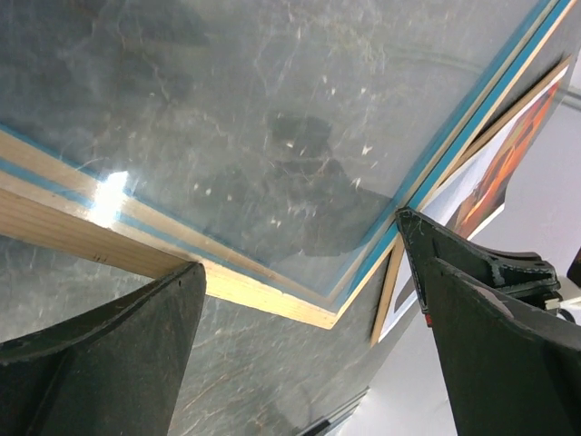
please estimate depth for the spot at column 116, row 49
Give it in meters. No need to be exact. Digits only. 0.11
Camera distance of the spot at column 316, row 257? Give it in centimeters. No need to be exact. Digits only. 28
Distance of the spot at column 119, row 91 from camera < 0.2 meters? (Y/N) Y
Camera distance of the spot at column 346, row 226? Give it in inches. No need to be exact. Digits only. 11
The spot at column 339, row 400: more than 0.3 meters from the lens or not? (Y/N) Y
